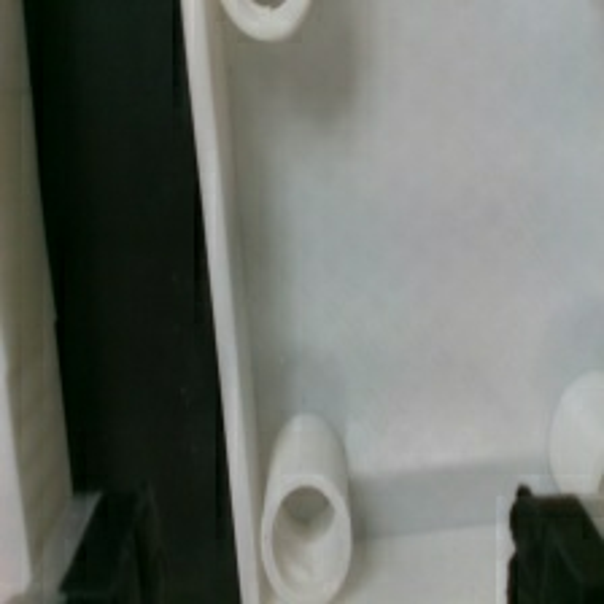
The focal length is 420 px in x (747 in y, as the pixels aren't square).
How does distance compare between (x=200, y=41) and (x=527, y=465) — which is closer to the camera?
(x=200, y=41)

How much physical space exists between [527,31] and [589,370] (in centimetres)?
8.0

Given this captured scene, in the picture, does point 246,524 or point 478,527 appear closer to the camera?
point 246,524

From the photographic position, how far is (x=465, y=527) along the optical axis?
0.580ft

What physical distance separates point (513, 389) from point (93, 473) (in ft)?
0.576

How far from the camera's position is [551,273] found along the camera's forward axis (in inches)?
6.48

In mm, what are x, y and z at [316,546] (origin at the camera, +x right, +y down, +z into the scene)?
(4, 54, 165)

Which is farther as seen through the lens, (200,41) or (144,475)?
(144,475)

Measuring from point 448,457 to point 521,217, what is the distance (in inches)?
2.35

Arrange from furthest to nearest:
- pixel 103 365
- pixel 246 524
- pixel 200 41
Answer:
pixel 103 365, pixel 246 524, pixel 200 41

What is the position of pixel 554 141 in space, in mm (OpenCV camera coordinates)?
(91, -32, 156)

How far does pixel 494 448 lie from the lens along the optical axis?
174mm

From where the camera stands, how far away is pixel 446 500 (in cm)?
17.5

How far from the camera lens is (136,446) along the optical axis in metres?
0.180

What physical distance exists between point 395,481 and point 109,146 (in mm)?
133

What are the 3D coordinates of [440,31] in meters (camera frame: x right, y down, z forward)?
(0.047, -0.053, 0.150)

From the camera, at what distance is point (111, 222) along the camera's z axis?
0.164 meters

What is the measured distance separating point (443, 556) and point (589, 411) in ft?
0.214

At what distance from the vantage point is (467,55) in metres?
0.152

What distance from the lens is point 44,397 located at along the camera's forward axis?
0.165 meters

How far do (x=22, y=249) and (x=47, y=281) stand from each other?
15 millimetres

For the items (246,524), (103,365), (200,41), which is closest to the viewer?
(200,41)

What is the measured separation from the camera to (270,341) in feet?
0.548
